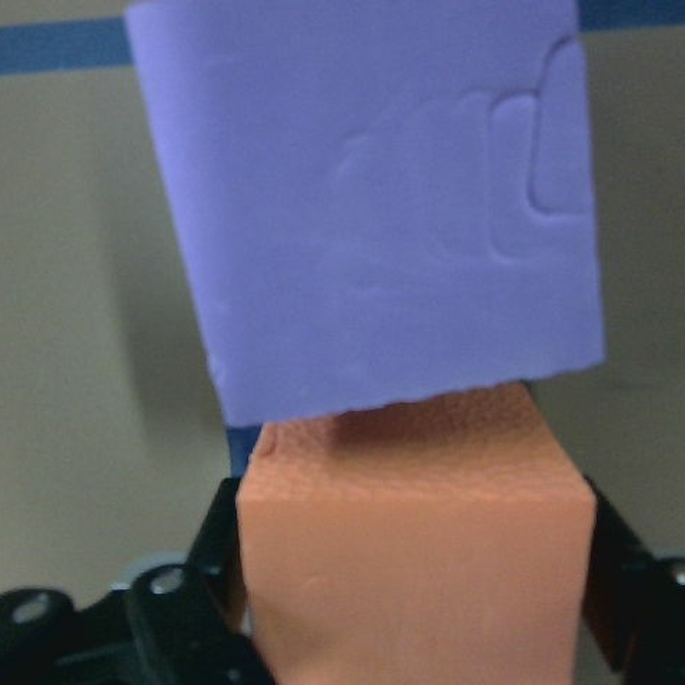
(1) Say how far the tool tip is from the orange block seen at (411,572). Tell me briefly.
Solution: The gap is 50 mm.
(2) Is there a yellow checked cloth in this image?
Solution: no
(3) Give the pixel coordinates of the purple block.
Solution: (368,214)
